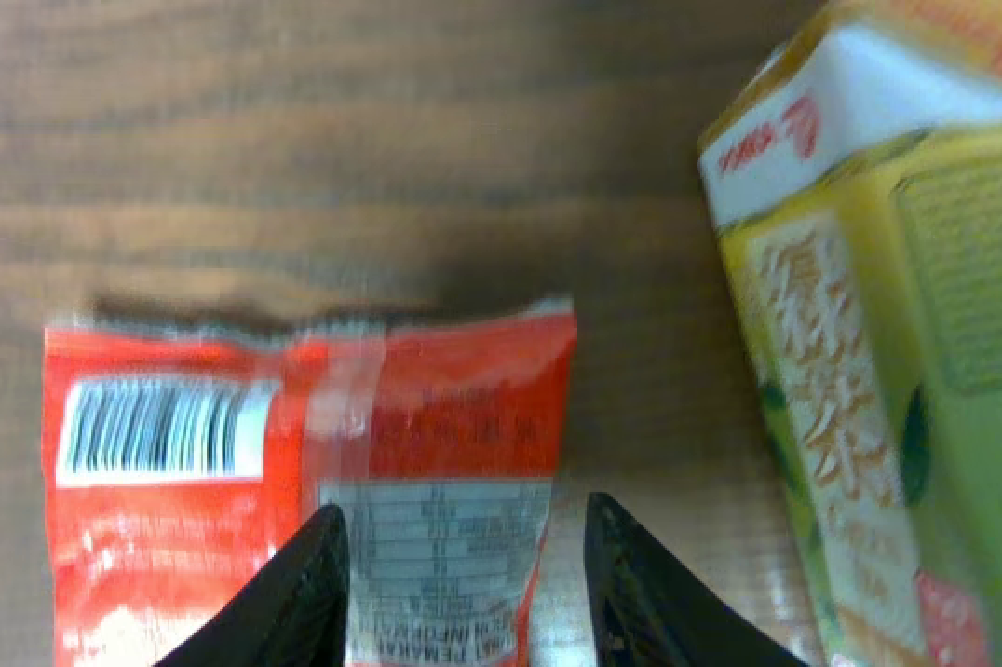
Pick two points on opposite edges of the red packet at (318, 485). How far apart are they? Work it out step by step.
Real span: about 10.5 cm
Endpoints: (47, 487), (550, 485)
Apparent span = sqrt((550 - 47)^2 + (487 - 485)^2) = 503 px
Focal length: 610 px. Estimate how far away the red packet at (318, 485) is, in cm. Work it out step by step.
Distance from the camera = focal length * real span / apparent span = 610 * 10.5 / 503 = 12.7 cm
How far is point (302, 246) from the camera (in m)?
0.140
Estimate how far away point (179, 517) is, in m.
0.120
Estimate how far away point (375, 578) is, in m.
0.120
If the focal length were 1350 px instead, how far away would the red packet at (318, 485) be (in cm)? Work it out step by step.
Distance from the camera = focal length * real span / apparent span = 1350 * 10.5 / 503 = 28.2 cm
